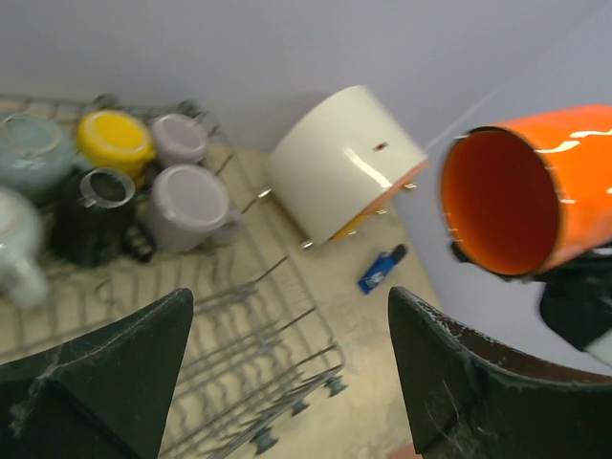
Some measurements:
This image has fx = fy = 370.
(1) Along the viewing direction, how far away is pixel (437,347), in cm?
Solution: It's about 9.4 cm away.
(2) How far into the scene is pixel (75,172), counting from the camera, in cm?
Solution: I'd say 42.2 cm.
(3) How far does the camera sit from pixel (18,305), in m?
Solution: Maybe 0.389 m.
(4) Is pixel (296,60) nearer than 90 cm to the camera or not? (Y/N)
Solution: Y
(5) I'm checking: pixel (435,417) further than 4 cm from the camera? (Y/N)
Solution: Y
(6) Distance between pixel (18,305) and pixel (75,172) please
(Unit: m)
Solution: About 0.155 m apart.
